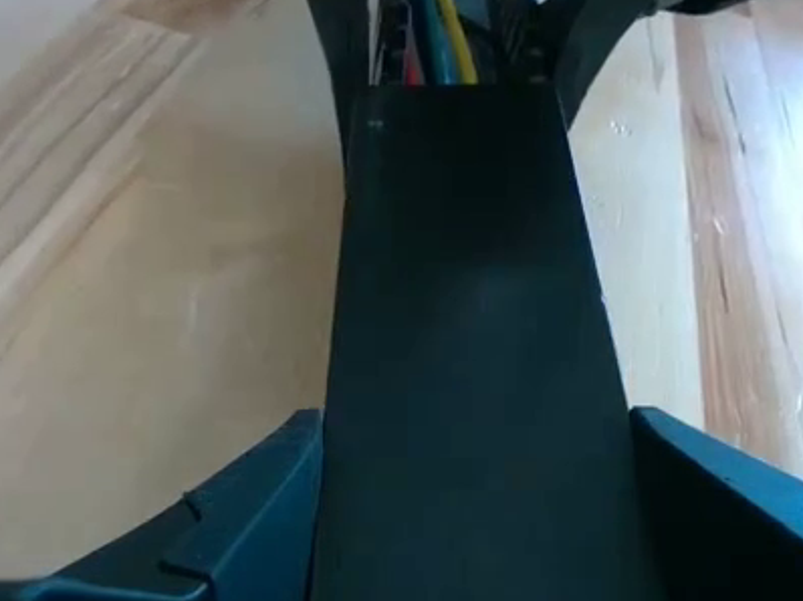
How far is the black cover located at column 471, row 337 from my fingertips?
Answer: 0.019 m
